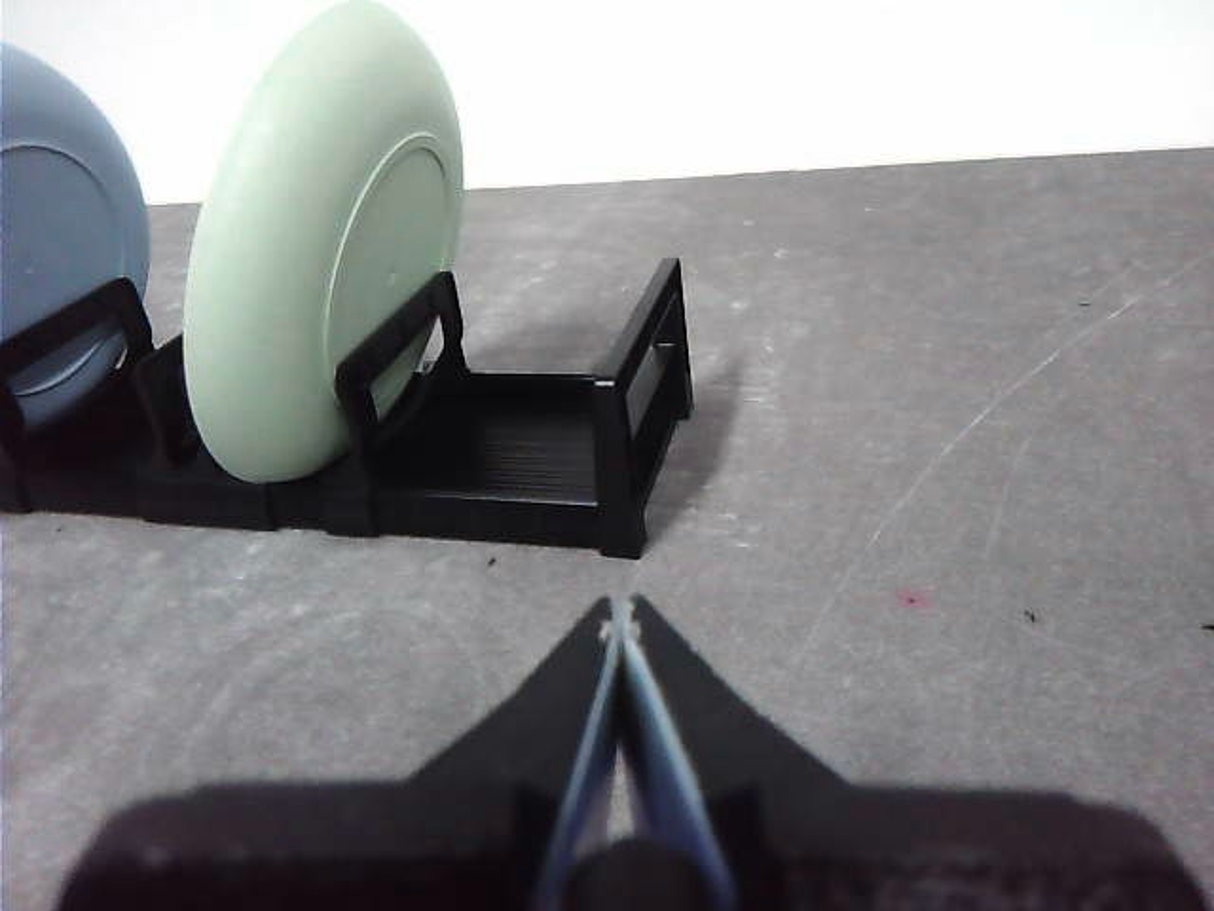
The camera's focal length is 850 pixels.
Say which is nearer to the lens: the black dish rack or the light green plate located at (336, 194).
light green plate
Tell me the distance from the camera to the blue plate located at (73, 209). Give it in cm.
41.9
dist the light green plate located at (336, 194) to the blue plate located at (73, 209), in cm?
21.7
